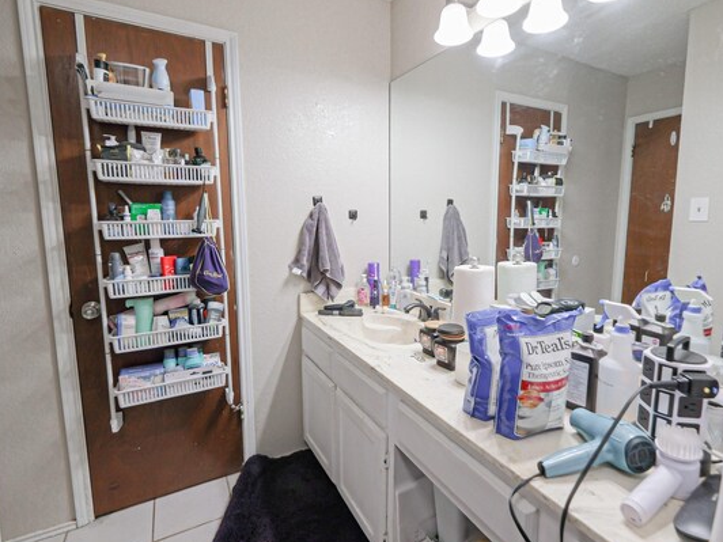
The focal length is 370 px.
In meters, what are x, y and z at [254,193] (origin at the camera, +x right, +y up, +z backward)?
(-0.54, 0.40, -1.92)

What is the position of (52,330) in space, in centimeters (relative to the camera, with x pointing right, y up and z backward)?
(-129, -25, -163)

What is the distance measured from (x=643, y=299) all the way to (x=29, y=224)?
2.22 m

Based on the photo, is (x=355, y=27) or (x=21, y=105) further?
(x=355, y=27)

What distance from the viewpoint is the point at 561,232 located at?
132 cm

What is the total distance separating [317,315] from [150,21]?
5.04 feet

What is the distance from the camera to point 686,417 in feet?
2.31

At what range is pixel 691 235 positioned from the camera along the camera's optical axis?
96 cm

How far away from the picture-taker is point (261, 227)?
6.42 ft

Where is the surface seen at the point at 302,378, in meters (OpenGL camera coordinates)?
(-0.33, -0.61, -2.14)

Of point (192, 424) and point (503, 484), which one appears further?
point (192, 424)

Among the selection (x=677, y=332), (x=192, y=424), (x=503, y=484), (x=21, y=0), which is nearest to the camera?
(x=503, y=484)

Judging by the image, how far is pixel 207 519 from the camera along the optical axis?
177 cm

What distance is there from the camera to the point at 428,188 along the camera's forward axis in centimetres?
200

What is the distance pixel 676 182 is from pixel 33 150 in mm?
2232

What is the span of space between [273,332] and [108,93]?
1.27m

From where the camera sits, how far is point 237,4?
1779 mm

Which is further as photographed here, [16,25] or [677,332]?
[16,25]

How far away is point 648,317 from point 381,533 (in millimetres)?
1139

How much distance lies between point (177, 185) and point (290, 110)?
68cm

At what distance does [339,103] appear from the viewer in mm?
2047

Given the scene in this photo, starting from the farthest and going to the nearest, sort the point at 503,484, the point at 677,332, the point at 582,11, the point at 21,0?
the point at 21,0
the point at 582,11
the point at 677,332
the point at 503,484

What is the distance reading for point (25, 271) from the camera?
1566mm
